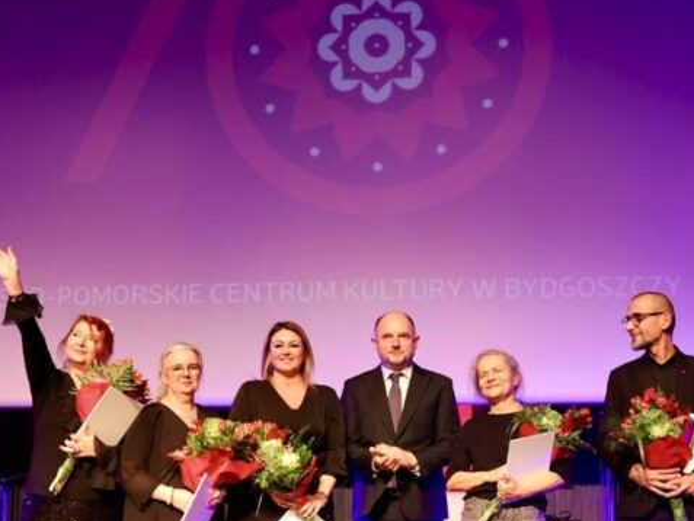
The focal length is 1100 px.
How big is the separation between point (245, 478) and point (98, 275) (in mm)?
2285

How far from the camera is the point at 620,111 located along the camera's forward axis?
19.6 feet

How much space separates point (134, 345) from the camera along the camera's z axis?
5.98 metres

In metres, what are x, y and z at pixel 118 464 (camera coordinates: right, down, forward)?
(-0.93, 0.83, 4.39)

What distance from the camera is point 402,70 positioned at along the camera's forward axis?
20.3ft

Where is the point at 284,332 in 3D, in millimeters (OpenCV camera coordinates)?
(-260, 301, 4547)

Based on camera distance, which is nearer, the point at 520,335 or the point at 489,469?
the point at 489,469

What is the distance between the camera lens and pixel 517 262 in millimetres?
5848

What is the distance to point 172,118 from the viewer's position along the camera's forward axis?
631 centimetres

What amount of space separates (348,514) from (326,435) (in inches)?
73.0

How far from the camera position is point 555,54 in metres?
6.11

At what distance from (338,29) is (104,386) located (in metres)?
2.87

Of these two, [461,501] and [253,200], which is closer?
[461,501]

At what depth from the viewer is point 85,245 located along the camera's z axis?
6181mm

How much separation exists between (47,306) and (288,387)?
2123mm

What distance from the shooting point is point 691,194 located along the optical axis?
5.82 meters

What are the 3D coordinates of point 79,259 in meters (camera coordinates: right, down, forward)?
(-1.50, 0.00, 6.16)

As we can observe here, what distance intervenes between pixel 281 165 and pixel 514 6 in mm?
1558

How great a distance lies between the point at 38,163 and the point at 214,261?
1205 mm

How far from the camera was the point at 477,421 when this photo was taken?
14.9ft

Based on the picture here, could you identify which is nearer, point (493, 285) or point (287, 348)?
point (287, 348)
